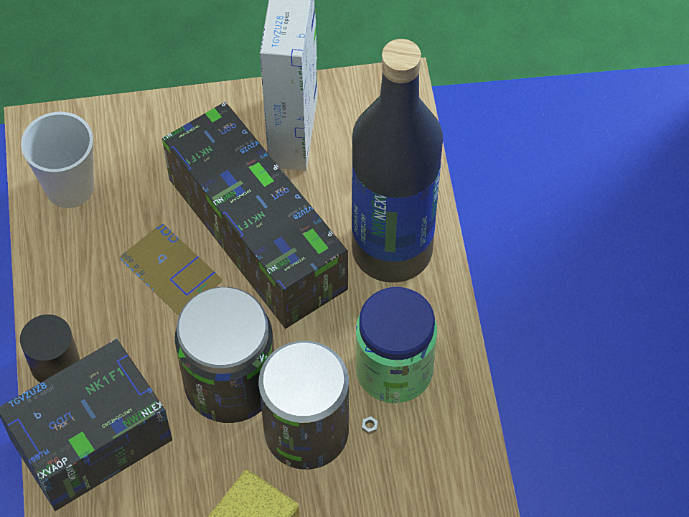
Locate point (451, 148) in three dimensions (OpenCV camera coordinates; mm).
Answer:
(104, -107, 1586)

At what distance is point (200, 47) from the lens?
241.6 centimetres

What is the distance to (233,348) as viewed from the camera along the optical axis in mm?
1355

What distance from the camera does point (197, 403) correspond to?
1427mm

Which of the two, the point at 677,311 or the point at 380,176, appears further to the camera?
the point at 677,311

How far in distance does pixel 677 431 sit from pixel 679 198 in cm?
24.0

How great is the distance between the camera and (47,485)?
135.7 centimetres

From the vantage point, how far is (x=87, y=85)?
2.384 m

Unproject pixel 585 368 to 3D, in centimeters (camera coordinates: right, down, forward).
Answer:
(21.6, 9.8, 147.2)

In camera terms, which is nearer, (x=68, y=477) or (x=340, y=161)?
(x=68, y=477)

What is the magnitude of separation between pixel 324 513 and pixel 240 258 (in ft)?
0.815

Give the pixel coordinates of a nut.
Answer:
(369,421)

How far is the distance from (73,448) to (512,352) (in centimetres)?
40.1

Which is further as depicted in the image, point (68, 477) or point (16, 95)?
point (16, 95)

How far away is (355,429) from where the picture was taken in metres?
1.442

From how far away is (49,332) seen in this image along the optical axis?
1.431 metres

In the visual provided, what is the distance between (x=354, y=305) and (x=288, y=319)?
0.065 m

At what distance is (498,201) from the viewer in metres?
1.557
